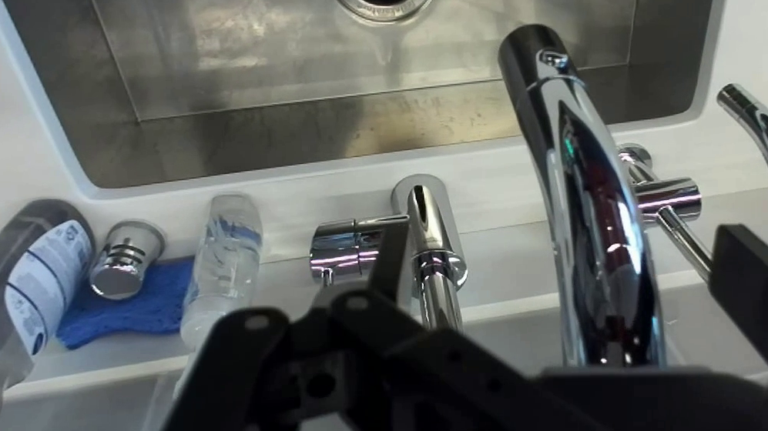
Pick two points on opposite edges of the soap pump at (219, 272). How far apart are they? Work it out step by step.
Physical span ≈ 5.0 cm
Endpoints: (193, 266), (256, 281)
Span in the image = √((256 - 193)² + (281 - 266)²) = 65 px
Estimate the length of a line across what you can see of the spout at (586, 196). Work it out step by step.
Physical span ≈ 2.8 cm
Endpoints: (545, 206), (632, 187)
Span in the image = √((632 - 545)² + (206 - 187)²) = 89 px
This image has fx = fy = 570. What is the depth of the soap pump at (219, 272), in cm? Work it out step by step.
Depth = focal length × physical span / span in the image = 570 × 5.0 / 65 = 43.8 cm
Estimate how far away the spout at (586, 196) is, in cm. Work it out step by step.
Depth = focal length × physical span / span in the image = 570 × 2.8 / 89 = 17.9 cm
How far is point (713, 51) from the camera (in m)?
0.521
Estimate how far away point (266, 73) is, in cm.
62.3
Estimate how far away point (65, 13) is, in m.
0.507
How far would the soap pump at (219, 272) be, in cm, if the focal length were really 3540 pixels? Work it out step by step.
Depth = focal length × physical span / span in the image = 3540 × 5.0 / 65 = 272.3 cm
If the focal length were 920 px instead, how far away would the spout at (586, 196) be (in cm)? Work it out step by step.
Depth = focal length × physical span / span in the image = 920 × 2.8 / 89 = 28.9 cm
